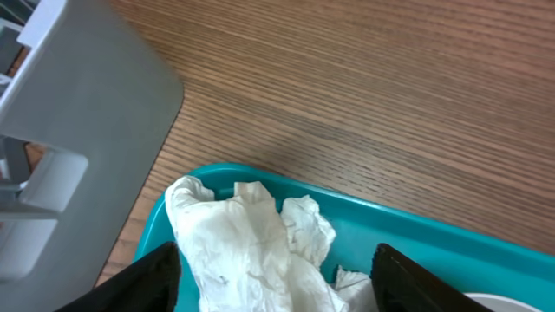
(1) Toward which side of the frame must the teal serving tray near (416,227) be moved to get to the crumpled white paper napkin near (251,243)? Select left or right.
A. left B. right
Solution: A
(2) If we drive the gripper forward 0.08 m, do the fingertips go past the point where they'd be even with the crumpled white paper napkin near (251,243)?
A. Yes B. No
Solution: A
